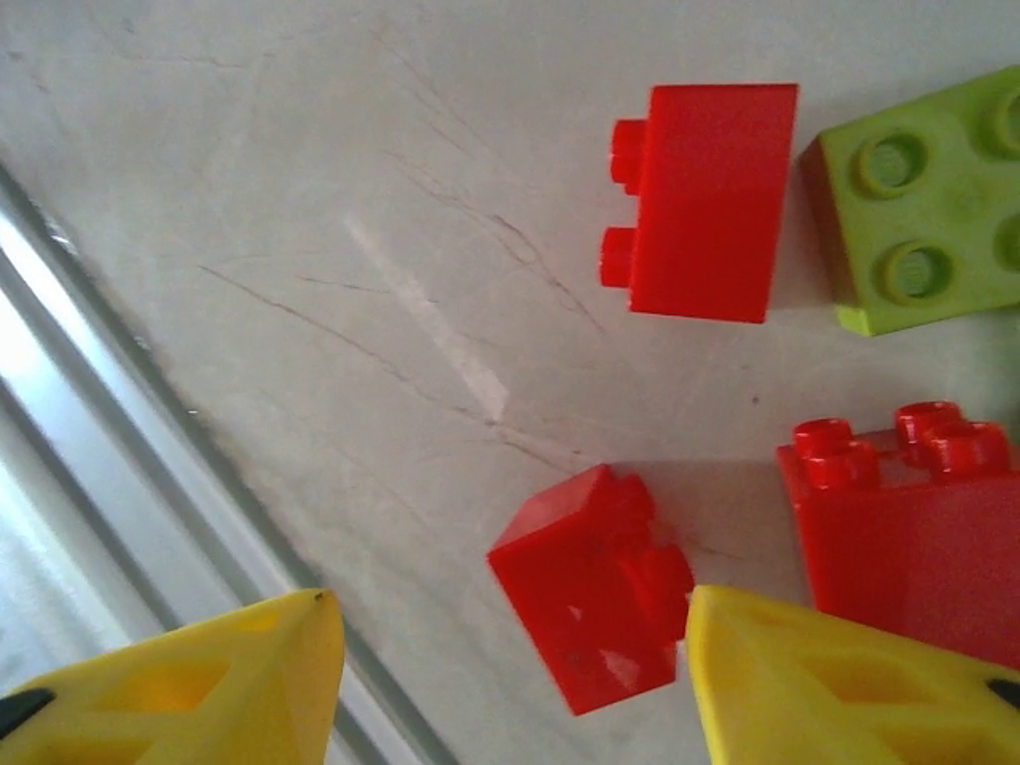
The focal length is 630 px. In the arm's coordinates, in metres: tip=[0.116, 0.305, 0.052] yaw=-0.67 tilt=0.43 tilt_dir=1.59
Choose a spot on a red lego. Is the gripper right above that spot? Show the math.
Red lego: pixel (596, 590)
Going straight down, the gripper lands at: (539, 572)
Gap right in the image ≈ 0.010 m
Gap up in the image ≈ -0.003 m
Image right, in the arm's axes = (cos(yaw), sin(yaw)) = (cos(-0.67), sin(-0.67)) = (0.784, -0.621)
Image up, in the arm's axes = (-sin(yaw), cos(yaw)) = (0.621, 0.784)
Move = gap right · image right + gap up · image up = 0.010 · (0.784, -0.621) + (-0.003) · (0.621, 0.784) = (0.006, -0.009) m
Goal = tip + move = (0.116, 0.305) + (0.006, -0.009) = (0.122, 0.296) m
Distance to move = √(0.006² + (-0.009)²) = 0.011 m
Lined up (within 0.02 m)? 0.011 < 0.02, so yes
